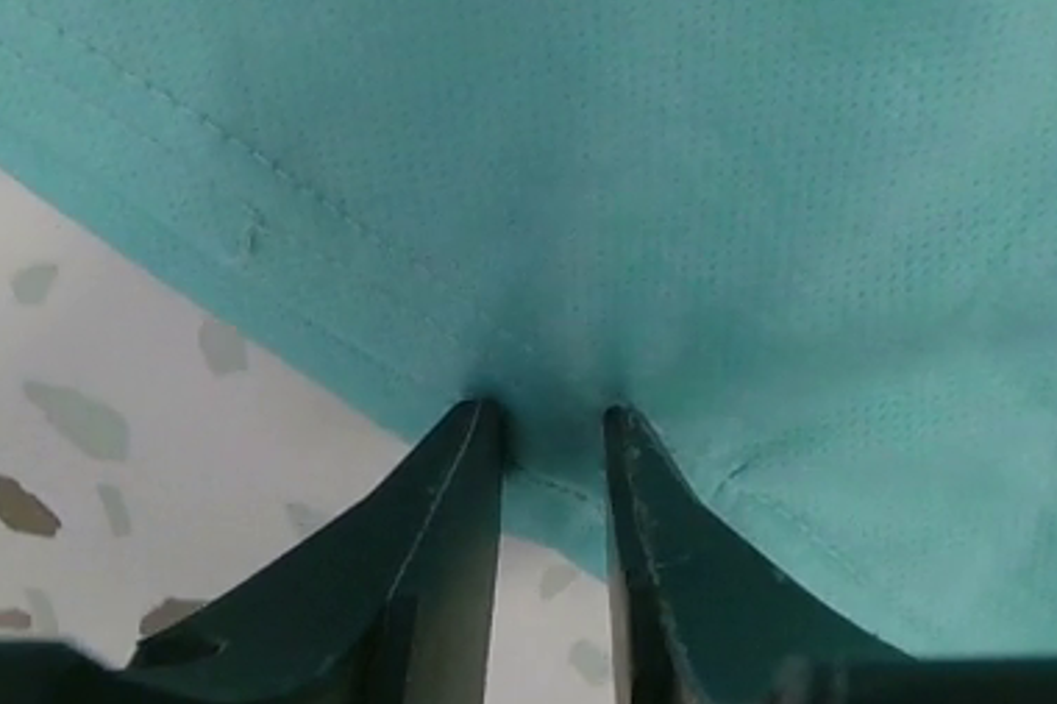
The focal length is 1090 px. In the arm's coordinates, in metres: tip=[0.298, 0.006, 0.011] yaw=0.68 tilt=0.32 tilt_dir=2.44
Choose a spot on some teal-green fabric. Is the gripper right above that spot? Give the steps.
Teal-green fabric: at (860, 20)
Where the gripper would land: (553, 402)
Gap right in the picture ≈ 0.035 m
Gap up in the picture ≈ 0.055 m
Picture right, in the arm's axes = (cos(yaw), sin(yaw)) = (cos(0.68), sin(0.68)) = (0.778, 0.629)
Picture up, in the arm's axes = (-sin(yaw), cos(yaw)) = (-0.629, 0.778)
Move = gap right × picture right + gap up × picture up = 0.035 × (0.778, 0.629) + 0.055 × (-0.629, 0.778) = (-0.007, 0.065) m
Goal = tip + move = (0.298, 0.006) + (-0.007, 0.065) = (0.291, 0.071) m
Distance to move = √((-0.007)² + 0.065²) = 0.065 m
Lined up (within 0.02 m)? 0.065 ≥ 0.02, so no
